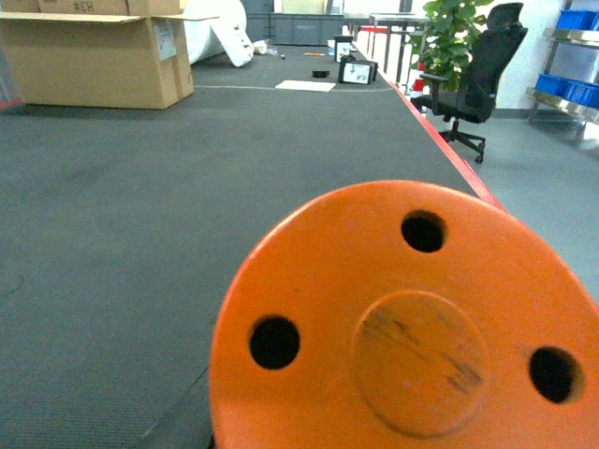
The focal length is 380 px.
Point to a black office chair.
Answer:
(473,84)

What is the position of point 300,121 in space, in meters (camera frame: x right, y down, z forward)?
(-0.016, -0.317, 1.061)

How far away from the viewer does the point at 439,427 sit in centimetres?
6.6

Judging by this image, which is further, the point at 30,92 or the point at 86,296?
the point at 30,92

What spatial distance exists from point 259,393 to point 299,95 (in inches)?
54.03

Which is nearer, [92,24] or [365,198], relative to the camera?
[365,198]

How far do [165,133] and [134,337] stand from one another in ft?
2.31

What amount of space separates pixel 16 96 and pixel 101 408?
1.36 m

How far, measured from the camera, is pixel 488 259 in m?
0.08

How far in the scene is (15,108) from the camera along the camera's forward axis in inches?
44.23

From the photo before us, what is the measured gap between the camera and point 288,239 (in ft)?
0.26

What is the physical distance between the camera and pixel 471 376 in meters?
0.07

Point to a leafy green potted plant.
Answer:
(449,38)

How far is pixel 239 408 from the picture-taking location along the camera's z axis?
7.0cm

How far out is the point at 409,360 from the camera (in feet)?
0.23

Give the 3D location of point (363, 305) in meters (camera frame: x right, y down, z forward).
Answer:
(0.011, 0.015, 0.076)

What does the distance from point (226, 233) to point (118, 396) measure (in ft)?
0.89

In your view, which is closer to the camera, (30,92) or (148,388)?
(148,388)

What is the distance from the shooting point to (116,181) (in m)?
0.70
